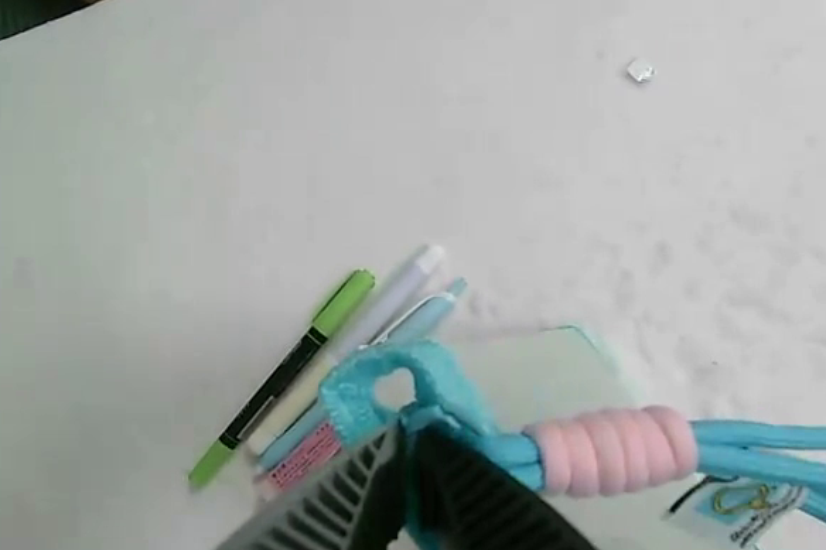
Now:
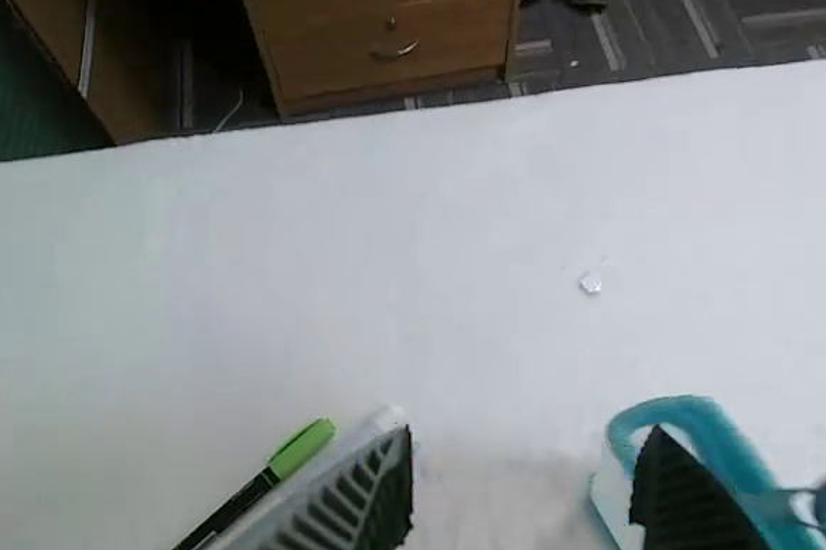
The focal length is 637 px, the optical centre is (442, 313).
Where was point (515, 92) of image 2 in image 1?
out of view
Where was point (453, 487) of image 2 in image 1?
[513, 320]
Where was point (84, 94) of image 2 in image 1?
out of view
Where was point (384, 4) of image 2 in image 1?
out of view
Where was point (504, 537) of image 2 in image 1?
[575, 367]
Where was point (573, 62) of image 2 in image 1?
out of view
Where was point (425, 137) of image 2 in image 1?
out of view
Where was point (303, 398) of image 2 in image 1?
[335, 245]
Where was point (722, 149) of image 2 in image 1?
out of view
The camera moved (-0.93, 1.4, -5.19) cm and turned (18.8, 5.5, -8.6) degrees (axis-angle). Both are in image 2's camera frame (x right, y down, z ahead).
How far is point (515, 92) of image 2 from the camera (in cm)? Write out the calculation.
Same point in image 1: out of view, so can't triangulate
Depth by eye ≈ 164.6 cm
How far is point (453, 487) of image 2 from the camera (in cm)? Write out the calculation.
Same point in image 1: (513, 320)
Lens distortion: small
With the camera's turn undone = (513, 320) rotated by (-18.8, -5.5, 8.6) degrees = (435, 543)
Shift in y = 543 − 487 = 56 px
Pixels from centre = 543 − 313 = 230 px
Depth = (focal length × move down − pixels from centre × move ahead) ÷ shift = (637 × 1.4 − 230 × (-5.19)) ÷ 56 = (891.8 − (-1193.7)) ÷ 56 = 2085.5 ÷ 56 = 37.2 cm
